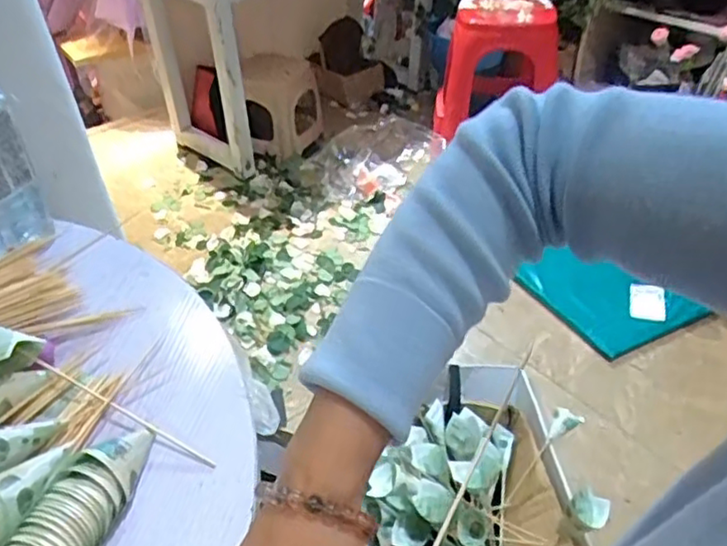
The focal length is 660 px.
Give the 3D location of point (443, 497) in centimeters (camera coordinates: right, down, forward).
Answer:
(9.6, 27.1, 80.1)

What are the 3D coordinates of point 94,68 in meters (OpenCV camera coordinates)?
(-1.004, -0.763, 2.406)

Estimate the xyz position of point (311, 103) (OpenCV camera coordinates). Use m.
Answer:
(-0.170, -0.548, 2.119)

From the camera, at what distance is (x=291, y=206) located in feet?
6.244

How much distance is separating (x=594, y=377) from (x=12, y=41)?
4.151ft

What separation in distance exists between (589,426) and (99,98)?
2139 mm

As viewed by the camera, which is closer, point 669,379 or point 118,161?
point 669,379

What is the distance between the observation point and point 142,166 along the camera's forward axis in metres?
2.032

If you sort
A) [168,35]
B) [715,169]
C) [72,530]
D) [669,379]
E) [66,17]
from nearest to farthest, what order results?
[715,169] < [72,530] < [669,379] < [168,35] < [66,17]

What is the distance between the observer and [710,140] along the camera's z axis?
265mm

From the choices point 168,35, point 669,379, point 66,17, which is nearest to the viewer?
point 669,379

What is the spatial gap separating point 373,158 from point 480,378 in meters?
1.029

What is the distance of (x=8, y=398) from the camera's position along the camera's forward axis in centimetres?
43.9

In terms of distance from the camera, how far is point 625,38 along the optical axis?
218.9 cm

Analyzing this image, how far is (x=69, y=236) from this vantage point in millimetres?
624

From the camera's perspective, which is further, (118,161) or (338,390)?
(118,161)

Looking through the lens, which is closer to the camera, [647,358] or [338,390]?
[338,390]

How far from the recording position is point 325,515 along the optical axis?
270 mm

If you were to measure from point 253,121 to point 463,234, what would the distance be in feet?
5.861

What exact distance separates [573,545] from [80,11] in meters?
2.283

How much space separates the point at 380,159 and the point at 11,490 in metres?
1.770

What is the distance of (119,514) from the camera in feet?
1.294

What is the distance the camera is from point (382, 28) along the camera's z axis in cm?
246.3
